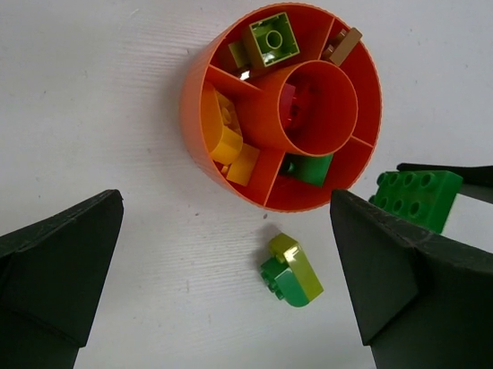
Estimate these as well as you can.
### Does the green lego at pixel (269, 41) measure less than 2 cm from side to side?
No.

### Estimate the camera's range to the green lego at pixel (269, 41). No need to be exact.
About 26 cm.

